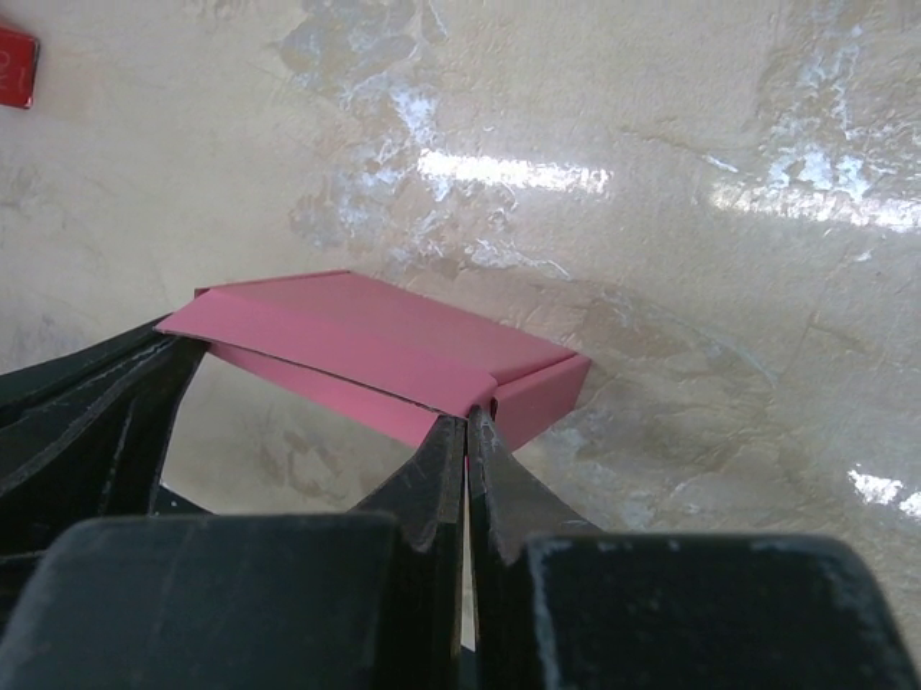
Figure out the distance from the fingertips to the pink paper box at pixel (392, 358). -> My estimate: 3.5 cm.
